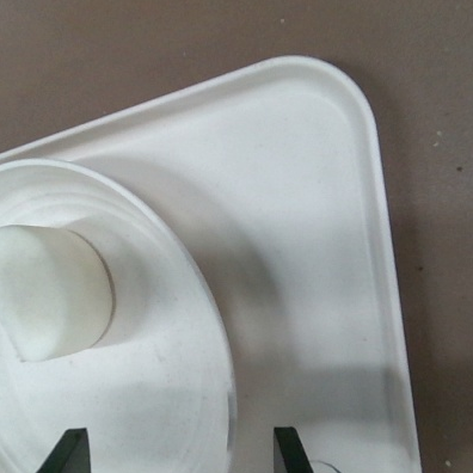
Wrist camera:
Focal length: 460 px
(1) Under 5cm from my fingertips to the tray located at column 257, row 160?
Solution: No.
